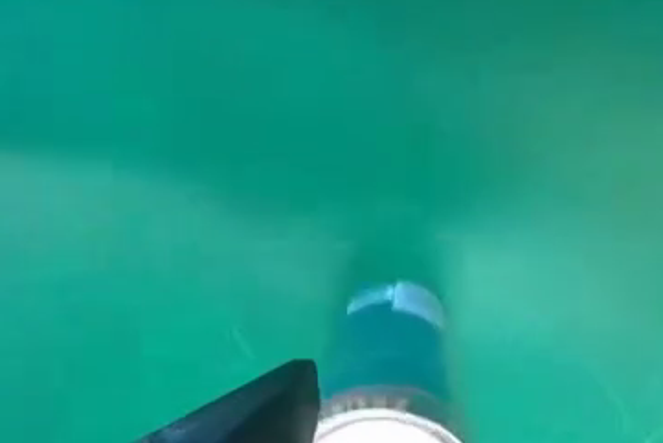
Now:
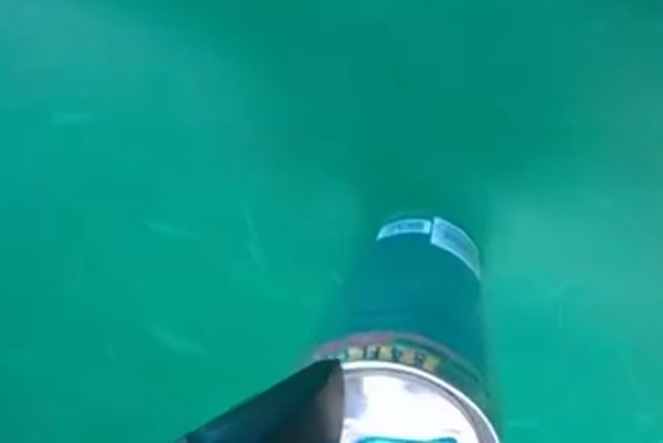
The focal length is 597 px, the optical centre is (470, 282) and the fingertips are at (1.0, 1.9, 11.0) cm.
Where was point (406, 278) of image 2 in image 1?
[376, 340]
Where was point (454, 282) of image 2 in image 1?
[419, 335]
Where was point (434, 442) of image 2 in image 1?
out of view
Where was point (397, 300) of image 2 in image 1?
[369, 360]
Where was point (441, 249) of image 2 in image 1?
[403, 310]
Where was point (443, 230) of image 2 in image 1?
[405, 292]
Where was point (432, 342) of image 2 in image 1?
[403, 387]
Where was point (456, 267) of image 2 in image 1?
[419, 323]
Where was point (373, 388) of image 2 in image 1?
[357, 435]
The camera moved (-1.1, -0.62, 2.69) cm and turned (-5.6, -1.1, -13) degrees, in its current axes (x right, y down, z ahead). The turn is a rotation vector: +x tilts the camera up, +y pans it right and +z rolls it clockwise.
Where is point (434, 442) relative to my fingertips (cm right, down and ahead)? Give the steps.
In image 1: out of view, so can't triangulate
Estimated depth ≈ 12.0 cm
Right of the camera = (x - centre x) × depth / focal length = (434 - 470) × 12.0 / 597 = -0.7 cm
Down from the camera = (y - centre y) × depth / focal length = (442 - 282) × 12.0 / 597 = 3.2 cm
Offset = (right, down, depth) - fingertips = (-0.7, 3.2, 12.0) - (1.0, 1.9, 11.0) = (-1.7, 1.3, 1.0) cm
Is that point where the fingertips would close? maybe
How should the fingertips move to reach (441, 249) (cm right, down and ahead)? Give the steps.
In image 1: (403, 310)
Lens distortion: small
Without the rotation = (403, 310) rotated by (5.6, 1.1, 13) degrees = (416, 238)
Parallax in x = 416 - 441 = -25 px
Pixels from centre = 416 - 470 = -54 px
Depth = (focal length × move right - pixels from centre × move ahead) / parallax = (597 × (-1.1) - (-54) × 2.69) / (-25) = (-656.7 - (-145.26)) / (-25) = -511.44 / (-25) = 20.5 cm
Right of the camera = (x - centre x) × depth / focal length = (441 - 470) × 20.5 / 597 = -1.0 cm
Down from the camera = (y - centre y) × depth / focal length = (249 - 282) × 20.5 / 597 = -1.1 cm
Offset = (right, down, depth) - fingertips = (-1.0, -1.1, 20.5) - (1.0, 1.9, 11.0) = (-2.0, -3.0, 9.5) cm
Is that point where the fingertips would close? no
